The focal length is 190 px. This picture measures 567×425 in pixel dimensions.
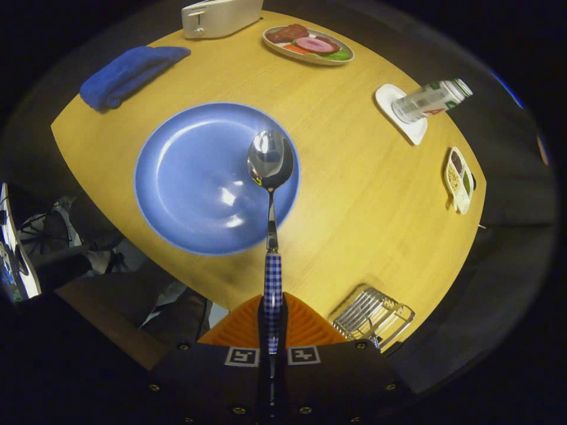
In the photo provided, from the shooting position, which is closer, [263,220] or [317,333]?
[317,333]

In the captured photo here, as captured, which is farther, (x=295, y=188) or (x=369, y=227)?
(x=369, y=227)

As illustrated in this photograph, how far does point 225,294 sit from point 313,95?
1.253ft

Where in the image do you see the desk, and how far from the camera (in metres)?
(365, 195), 0.285 metres

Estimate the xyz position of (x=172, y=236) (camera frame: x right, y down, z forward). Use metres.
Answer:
(-0.134, 0.032, 0.205)

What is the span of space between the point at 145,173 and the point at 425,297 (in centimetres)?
61.3

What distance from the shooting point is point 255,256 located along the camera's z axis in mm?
250

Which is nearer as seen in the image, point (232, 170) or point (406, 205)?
point (232, 170)

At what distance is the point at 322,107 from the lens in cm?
26.9

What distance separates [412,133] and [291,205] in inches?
12.71

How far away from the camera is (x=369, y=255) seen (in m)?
0.289

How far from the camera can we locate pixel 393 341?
12.53 inches

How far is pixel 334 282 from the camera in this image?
0.908 feet

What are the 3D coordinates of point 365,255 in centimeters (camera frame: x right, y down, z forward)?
(13.4, 7.7, 28.8)

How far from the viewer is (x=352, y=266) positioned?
0.928 feet

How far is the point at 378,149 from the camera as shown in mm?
291

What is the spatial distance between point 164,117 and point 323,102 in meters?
0.254

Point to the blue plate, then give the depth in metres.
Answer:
[187, 177], 0.221 metres

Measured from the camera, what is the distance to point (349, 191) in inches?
10.99
